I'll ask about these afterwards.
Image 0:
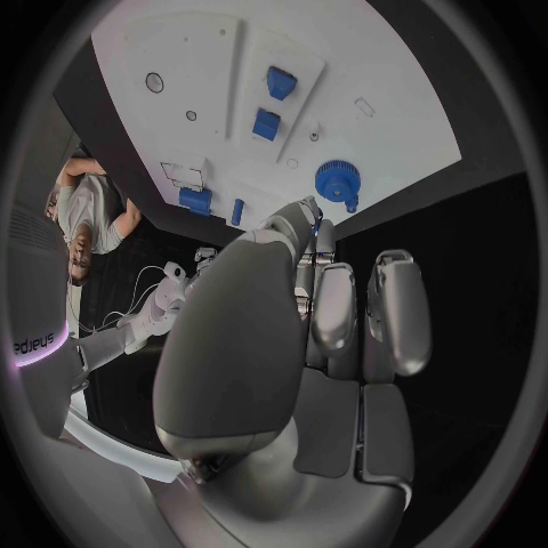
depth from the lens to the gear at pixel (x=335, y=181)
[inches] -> 6.5 in
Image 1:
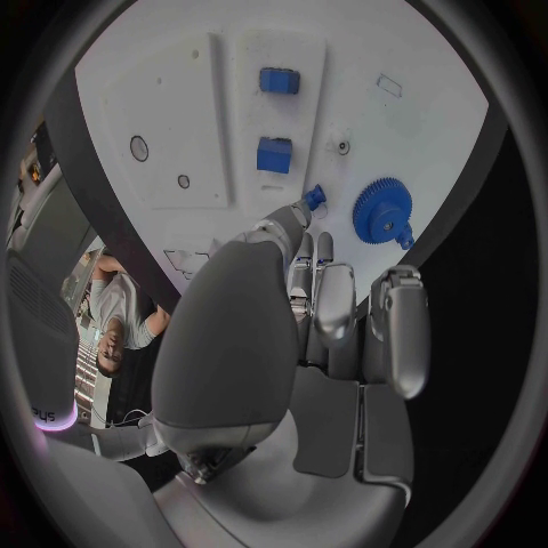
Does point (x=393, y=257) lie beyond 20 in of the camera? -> no
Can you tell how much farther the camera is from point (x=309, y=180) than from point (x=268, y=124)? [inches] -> 1.4 in
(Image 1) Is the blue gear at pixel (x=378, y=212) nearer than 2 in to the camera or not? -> no
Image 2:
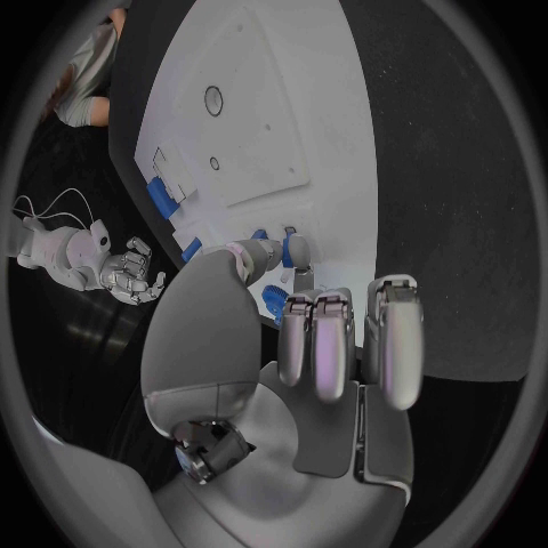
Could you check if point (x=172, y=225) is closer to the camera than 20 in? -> yes
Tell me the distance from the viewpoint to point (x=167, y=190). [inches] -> 7.9 in
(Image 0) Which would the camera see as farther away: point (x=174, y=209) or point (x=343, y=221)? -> point (x=174, y=209)
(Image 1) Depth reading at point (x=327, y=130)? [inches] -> 3.5 in
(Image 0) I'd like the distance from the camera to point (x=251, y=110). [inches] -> 4.5 in
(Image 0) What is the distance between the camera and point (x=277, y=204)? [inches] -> 10.0 in
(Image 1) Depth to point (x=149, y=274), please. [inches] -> 10.4 in
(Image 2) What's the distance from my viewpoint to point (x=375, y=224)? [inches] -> 4.2 in
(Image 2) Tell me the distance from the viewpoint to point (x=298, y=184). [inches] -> 4.3 in
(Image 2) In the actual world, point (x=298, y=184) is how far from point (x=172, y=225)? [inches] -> 13.5 in
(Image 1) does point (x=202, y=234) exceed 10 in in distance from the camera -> no
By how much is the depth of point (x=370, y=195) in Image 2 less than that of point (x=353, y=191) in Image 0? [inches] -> 3.1 in
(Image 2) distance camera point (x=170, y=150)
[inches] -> 5.6 in
